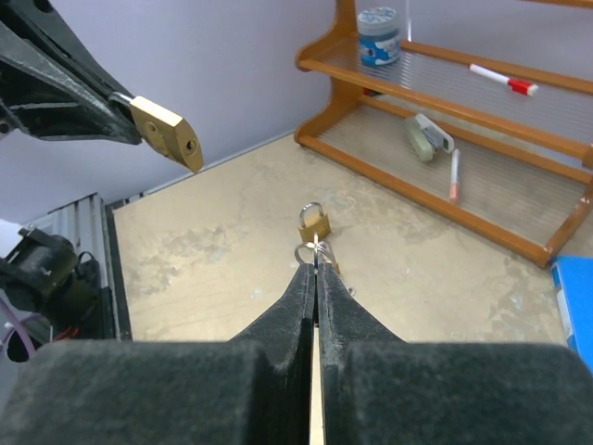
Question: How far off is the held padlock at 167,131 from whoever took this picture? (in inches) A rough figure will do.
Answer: about 8 in

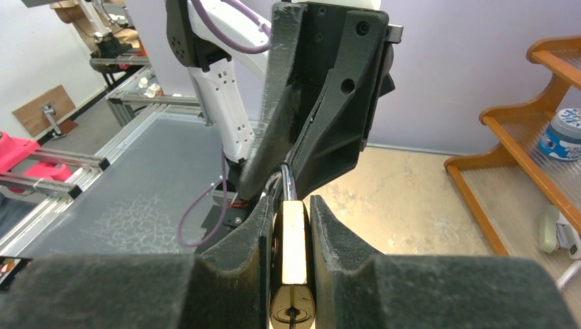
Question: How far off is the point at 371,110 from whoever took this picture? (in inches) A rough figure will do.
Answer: about 8 in

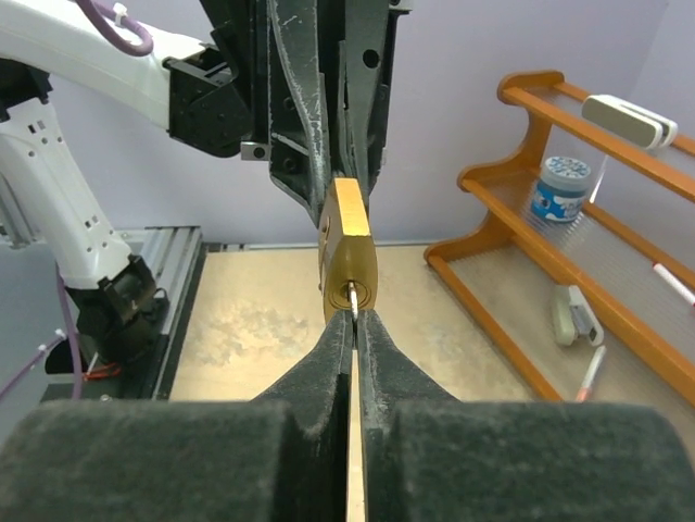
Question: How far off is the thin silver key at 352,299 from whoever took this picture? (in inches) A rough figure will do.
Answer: about 6 in

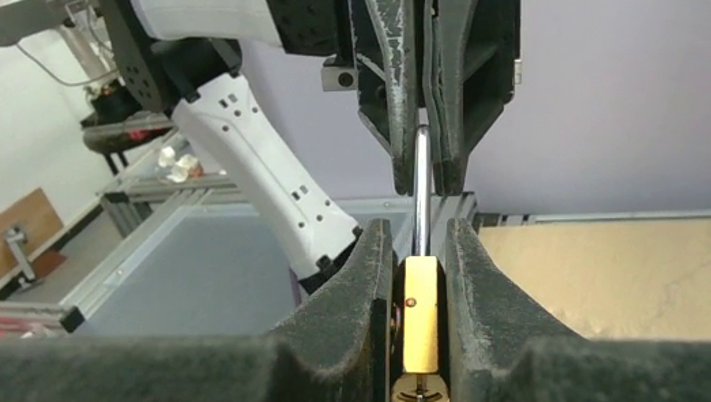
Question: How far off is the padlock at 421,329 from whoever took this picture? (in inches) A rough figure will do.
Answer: about 5 in

